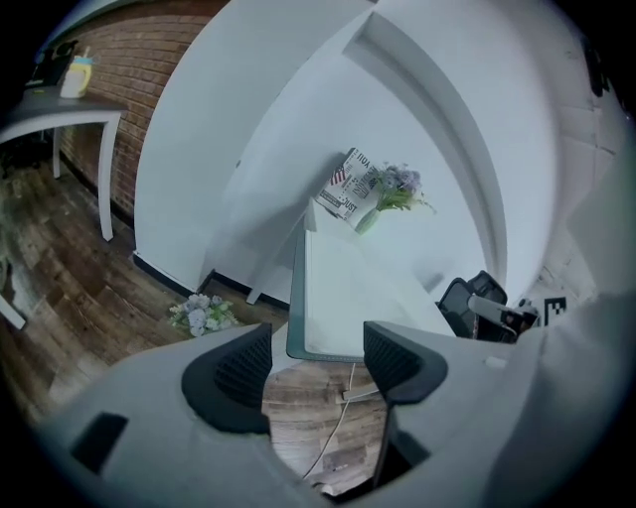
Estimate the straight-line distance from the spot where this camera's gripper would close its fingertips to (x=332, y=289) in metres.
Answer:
0.067

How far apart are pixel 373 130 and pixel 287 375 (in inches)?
50.15

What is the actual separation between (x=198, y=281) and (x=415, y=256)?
4.042 feet

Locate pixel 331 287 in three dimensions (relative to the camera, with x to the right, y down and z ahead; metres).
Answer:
(0.015, 0.044, 0.178)

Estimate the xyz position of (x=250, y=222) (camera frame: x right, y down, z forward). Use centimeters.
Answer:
(-32.0, -13.3, 66.7)

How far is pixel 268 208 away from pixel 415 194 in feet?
1.998

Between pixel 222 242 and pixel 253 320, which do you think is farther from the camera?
pixel 253 320

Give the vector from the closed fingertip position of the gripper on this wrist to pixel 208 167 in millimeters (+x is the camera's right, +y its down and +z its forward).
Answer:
(-351, -314, 258)

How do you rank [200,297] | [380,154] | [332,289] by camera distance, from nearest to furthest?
1. [332,289]
2. [200,297]
3. [380,154]

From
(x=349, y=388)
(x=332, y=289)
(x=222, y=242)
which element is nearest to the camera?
(x=332, y=289)

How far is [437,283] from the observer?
1050mm

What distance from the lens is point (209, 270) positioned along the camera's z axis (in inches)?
28.13

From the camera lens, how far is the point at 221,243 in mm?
707

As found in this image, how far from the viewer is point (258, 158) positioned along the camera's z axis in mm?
520

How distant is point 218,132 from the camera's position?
12.56 inches

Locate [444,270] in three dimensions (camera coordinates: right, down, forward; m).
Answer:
(0.996, 0.155, 0.976)

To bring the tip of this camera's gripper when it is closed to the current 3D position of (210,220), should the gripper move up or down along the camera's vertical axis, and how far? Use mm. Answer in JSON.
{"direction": "up", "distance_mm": 161}

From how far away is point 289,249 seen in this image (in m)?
0.753

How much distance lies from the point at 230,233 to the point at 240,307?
46.4cm

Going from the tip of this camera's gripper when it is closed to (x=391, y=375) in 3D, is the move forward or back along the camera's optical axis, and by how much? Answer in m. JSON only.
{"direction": "back", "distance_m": 0.052}

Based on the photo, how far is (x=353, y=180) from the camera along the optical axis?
21.77 inches

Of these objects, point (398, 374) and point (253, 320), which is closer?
point (398, 374)

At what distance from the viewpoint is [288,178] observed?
0.578 m

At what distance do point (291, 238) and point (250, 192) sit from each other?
28.1cm

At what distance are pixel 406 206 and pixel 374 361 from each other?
63.9 cm

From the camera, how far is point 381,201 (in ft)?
1.857

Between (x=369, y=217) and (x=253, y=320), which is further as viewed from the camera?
(x=253, y=320)
